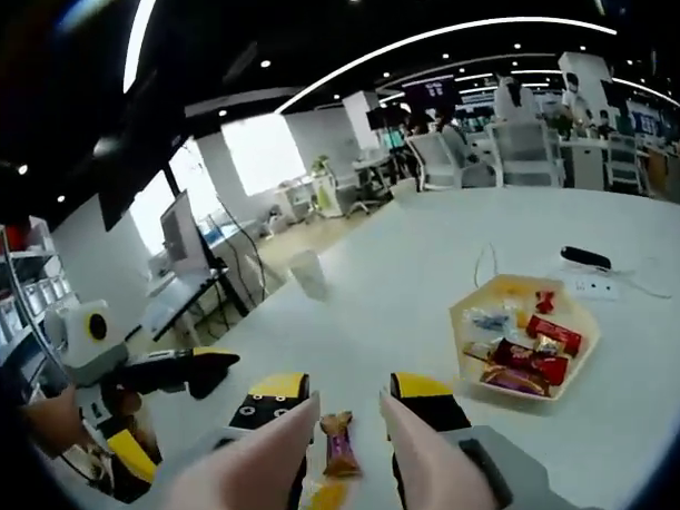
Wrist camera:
d_depth(the spot at pixel (x=481, y=116), the spot at pixel (x=519, y=244)): 409 centimeters
d_depth(the spot at pixel (x=302, y=144), the spot at pixel (x=301, y=392)): 512 centimeters
d_depth(the spot at pixel (x=385, y=120), the spot at pixel (x=445, y=173)): 152 centimeters
the spot at pixel (x=194, y=159) depth (from camera): 368 centimeters
the spot at pixel (x=385, y=120)–the spot at pixel (x=194, y=159) distance: 358 centimeters
point-to-point distance the spot at pixel (x=481, y=116)–the spot at pixel (x=445, y=173): 479 centimeters
